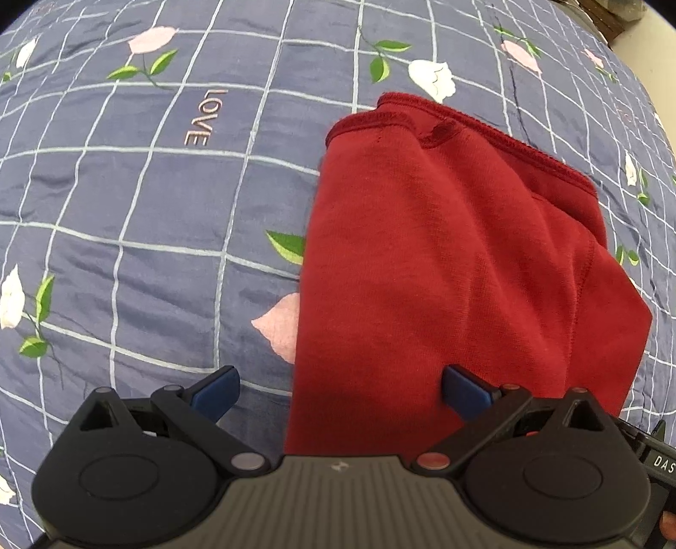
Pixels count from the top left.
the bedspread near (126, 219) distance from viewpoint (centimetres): 16.2
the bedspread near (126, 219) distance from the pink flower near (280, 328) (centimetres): 12.0
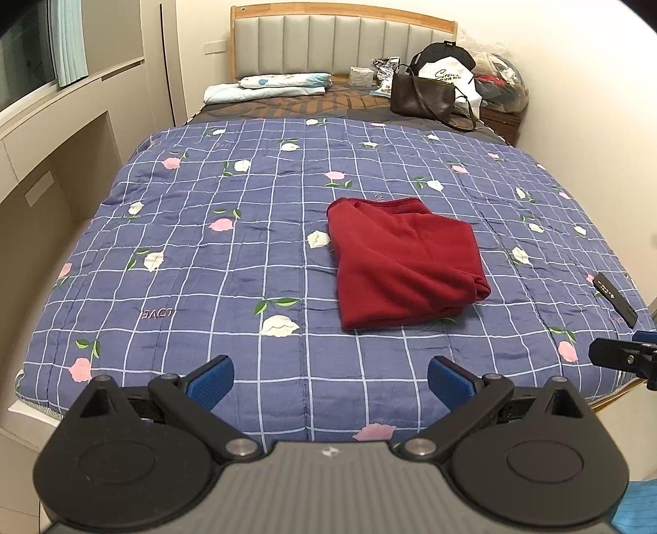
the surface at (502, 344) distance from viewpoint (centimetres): 41.2
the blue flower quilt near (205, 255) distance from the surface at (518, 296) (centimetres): 57.6
